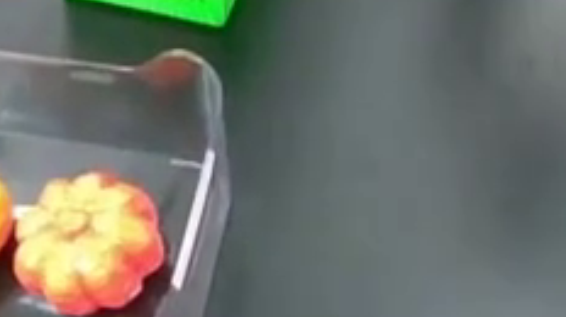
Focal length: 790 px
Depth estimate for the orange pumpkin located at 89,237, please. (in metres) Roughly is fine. about 0.42 m
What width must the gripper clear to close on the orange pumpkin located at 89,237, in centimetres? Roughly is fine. about 8 cm
